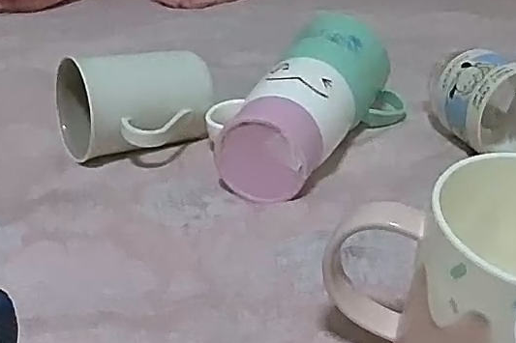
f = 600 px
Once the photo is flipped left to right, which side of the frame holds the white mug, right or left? right
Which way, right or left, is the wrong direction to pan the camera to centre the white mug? right
